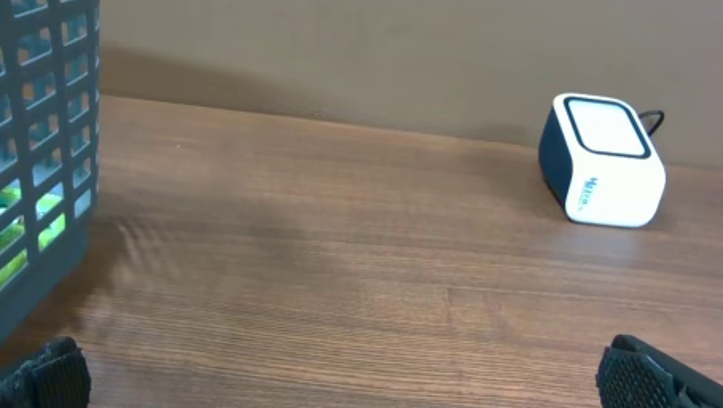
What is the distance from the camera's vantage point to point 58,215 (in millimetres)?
304

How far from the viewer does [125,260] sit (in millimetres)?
365

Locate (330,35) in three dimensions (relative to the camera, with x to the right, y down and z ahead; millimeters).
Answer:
(-35, -187, 567)

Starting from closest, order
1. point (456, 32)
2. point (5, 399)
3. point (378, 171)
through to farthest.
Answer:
1. point (5, 399)
2. point (378, 171)
3. point (456, 32)

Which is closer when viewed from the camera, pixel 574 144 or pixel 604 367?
pixel 604 367

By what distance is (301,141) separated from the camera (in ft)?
1.843

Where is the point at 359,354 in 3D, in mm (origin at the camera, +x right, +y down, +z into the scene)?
(-2, 93, 324)

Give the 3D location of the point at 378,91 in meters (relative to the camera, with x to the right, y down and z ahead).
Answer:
(0.019, -0.132, 0.602)

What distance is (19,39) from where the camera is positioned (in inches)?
8.99

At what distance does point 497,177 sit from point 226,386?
362 millimetres

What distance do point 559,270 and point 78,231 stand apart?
1.188 feet

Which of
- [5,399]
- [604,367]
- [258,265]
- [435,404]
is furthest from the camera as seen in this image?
[258,265]

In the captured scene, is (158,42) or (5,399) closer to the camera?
(5,399)

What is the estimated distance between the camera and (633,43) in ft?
1.875

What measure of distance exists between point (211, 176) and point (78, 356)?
1.302 ft

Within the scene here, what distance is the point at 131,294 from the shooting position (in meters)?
0.339

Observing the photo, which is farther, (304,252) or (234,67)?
(234,67)

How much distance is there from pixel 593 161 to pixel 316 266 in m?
0.268

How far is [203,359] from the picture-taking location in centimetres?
30.4

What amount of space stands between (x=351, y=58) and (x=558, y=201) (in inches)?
10.67

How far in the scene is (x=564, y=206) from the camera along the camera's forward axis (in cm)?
49.1

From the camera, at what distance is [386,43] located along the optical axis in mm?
573

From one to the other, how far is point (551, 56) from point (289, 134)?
0.308 meters
